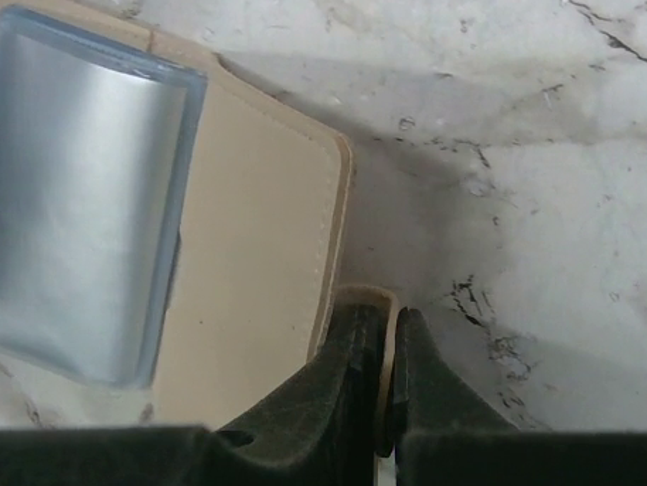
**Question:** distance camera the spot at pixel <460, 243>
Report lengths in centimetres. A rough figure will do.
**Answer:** 15 cm.

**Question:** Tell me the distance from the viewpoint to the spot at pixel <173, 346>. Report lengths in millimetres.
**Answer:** 186 mm.

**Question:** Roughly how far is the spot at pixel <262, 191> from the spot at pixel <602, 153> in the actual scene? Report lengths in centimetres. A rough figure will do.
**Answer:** 8 cm.

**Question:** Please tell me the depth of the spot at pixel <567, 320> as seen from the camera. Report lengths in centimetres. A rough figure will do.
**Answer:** 14 cm.

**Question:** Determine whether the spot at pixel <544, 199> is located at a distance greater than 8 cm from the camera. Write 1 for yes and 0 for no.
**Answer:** 1

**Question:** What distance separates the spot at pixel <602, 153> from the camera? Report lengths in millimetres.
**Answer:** 130 mm.

